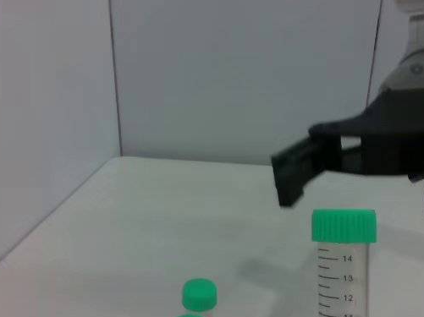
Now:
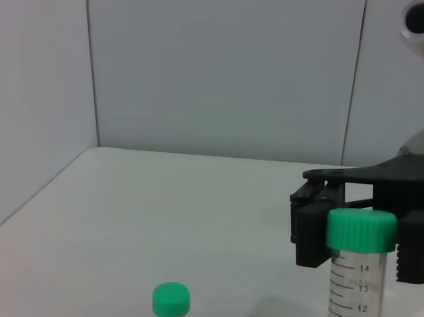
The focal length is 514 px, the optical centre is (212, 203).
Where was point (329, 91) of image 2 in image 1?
[344, 99]
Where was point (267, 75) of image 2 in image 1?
[283, 85]
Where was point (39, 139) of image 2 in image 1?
[66, 150]
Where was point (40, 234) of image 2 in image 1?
[69, 239]
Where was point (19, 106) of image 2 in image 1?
[49, 118]
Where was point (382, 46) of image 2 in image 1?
[395, 54]
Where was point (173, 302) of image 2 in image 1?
[202, 296]
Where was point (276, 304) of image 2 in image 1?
[295, 304]
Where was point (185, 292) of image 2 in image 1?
[213, 288]
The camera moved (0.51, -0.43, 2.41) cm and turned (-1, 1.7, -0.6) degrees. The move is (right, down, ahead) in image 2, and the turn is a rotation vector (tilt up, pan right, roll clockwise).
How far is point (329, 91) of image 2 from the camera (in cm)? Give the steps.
Match in image 1: (344, 99)
Lens distortion: small
Without the rotation = (344, 99) rotated by (1, -1.7, 0.6) degrees = (329, 92)
Shift in y = 92 - 91 = 1 px, too small to triangulate
Depth ≈ 76.2 cm
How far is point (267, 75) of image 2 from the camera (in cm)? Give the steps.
Match in image 1: (283, 85)
Lens distortion: small
Without the rotation = (283, 85) rotated by (1, -1.7, 0.6) degrees = (269, 77)
Shift in x = 269 - 267 = 2 px, too small to triangulate
Depth ≈ 76.0 cm
